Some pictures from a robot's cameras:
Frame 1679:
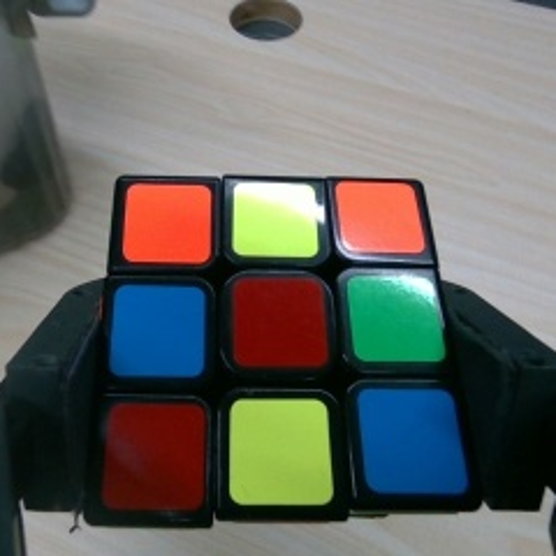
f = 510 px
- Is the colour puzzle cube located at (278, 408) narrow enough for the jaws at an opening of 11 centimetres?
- yes
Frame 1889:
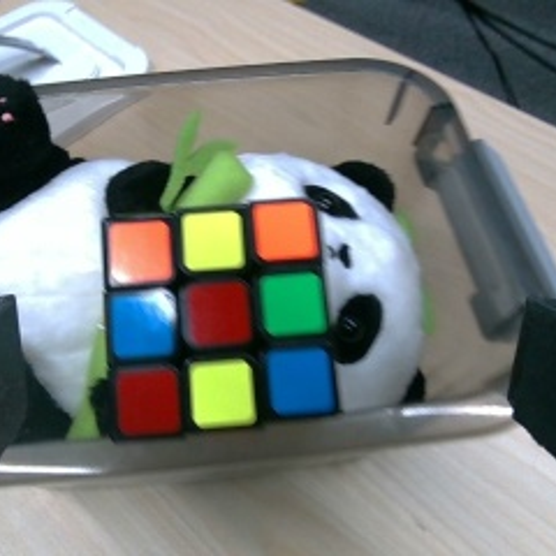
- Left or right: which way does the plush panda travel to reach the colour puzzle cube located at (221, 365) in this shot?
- right
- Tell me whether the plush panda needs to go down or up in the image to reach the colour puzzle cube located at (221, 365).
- down
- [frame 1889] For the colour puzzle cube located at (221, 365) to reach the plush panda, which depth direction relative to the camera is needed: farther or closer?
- farther
